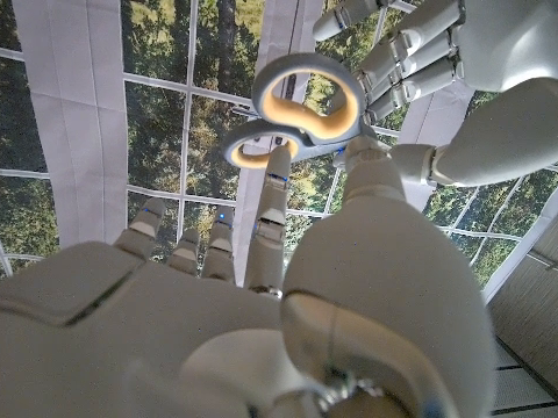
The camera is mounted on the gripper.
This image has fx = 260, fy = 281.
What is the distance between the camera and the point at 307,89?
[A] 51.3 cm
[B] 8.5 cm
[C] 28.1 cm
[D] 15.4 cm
A

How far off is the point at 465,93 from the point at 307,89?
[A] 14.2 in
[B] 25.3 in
A

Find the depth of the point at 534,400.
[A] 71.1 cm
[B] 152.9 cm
B

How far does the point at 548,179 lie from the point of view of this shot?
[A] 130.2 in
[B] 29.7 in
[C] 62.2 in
B

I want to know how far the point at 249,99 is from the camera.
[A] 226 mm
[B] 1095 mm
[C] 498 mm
C

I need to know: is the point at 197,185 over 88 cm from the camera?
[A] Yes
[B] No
B

